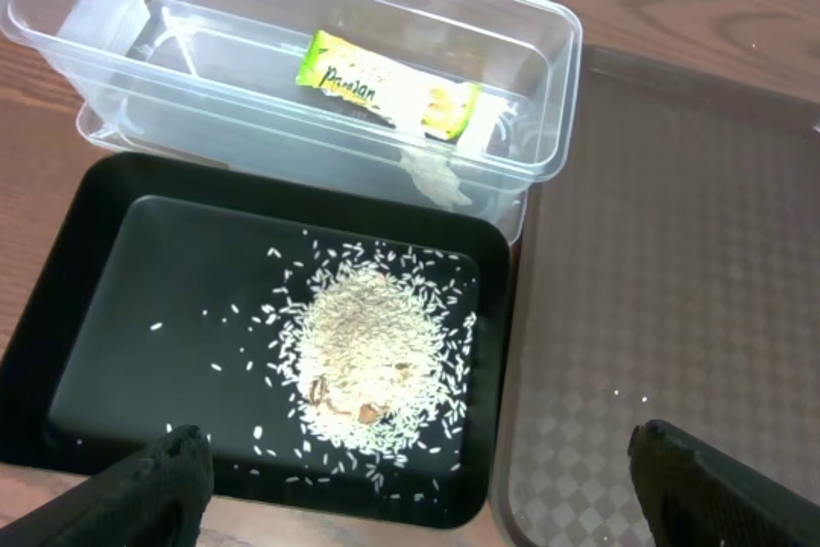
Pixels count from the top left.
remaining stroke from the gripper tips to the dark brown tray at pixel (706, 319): 24.6 centimeters.
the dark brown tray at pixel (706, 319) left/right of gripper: Right.
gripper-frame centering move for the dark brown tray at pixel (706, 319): Right 21.7 centimeters; down 12.0 centimeters.
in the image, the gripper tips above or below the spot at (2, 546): Above.
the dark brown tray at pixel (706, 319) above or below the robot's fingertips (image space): Above.
